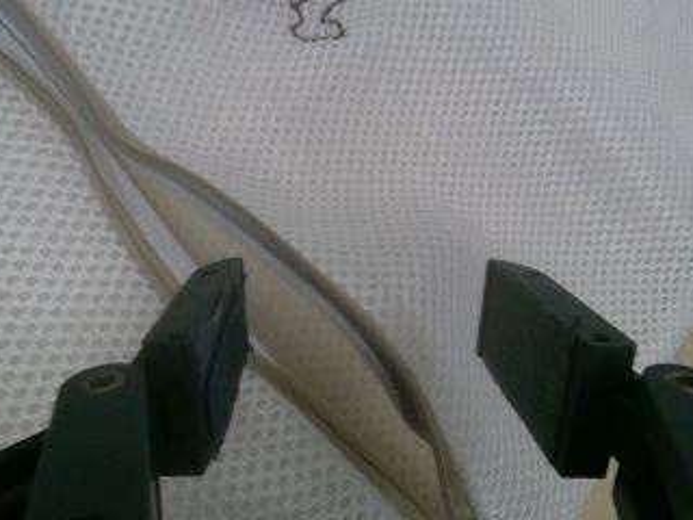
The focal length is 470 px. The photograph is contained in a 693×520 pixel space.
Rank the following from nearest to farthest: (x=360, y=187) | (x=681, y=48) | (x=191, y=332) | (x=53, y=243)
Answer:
(x=191, y=332), (x=53, y=243), (x=360, y=187), (x=681, y=48)

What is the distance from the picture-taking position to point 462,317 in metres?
0.152

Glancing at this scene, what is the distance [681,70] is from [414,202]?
0.190 m

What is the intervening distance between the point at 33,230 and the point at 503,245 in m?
0.156

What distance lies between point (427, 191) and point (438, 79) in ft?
0.157

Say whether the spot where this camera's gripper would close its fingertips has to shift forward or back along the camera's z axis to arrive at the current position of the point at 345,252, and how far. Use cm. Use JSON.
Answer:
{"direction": "forward", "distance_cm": 3.1}

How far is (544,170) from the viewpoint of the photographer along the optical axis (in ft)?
0.653

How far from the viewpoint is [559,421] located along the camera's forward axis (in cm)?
7.6

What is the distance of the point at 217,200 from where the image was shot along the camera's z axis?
0.136 meters

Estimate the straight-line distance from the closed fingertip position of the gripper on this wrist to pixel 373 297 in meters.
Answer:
0.025

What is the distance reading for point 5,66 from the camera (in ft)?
0.413

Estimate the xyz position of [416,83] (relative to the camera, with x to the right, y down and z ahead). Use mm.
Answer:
(27, -70, 187)

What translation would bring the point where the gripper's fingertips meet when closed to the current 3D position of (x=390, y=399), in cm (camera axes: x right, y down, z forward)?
(1.0, 3.2, 1.8)

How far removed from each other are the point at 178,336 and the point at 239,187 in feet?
0.272

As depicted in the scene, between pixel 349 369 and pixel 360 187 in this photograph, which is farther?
pixel 360 187

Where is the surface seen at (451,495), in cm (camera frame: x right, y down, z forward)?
(2.9, 6.7, 13.5)

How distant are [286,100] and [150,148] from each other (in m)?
0.056

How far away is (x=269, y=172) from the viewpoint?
0.517ft

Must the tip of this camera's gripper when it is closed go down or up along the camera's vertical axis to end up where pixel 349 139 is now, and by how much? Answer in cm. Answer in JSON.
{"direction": "up", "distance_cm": 5.1}

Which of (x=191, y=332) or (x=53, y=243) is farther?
(x=53, y=243)

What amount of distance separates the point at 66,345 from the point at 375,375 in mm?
77

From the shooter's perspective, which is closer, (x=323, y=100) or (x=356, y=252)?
(x=356, y=252)

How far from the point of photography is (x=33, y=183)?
0.373ft

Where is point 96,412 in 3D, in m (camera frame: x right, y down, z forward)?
(-0.032, 0.020, 0.058)

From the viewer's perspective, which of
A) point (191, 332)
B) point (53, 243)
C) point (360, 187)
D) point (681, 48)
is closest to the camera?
point (191, 332)

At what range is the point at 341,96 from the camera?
177 mm

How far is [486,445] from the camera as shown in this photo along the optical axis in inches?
5.49
